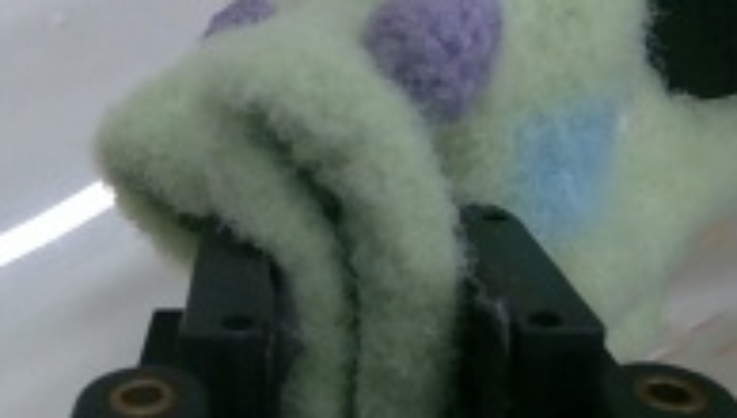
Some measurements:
point [655, 271] or point [188, 127] nearer camera: Point [188, 127]
point [283, 381] or point [188, 36] nearer camera: Point [283, 381]
viewer distance to point [366, 123]: 0.084 m
point [355, 321] / point [188, 36] distance: 0.149 m
